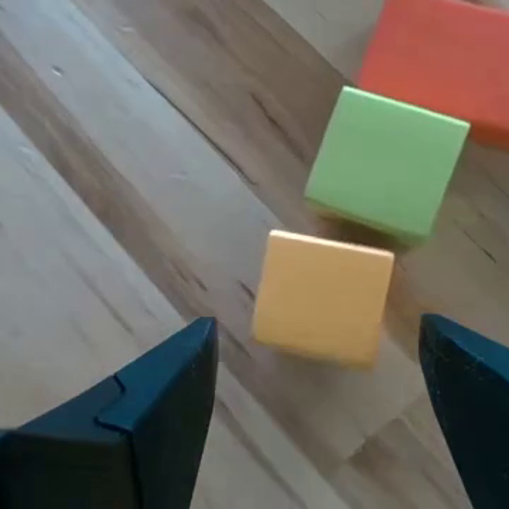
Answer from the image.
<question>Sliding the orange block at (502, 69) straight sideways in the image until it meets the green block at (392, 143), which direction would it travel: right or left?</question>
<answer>left</answer>
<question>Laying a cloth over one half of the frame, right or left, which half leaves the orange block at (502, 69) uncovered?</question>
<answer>left</answer>
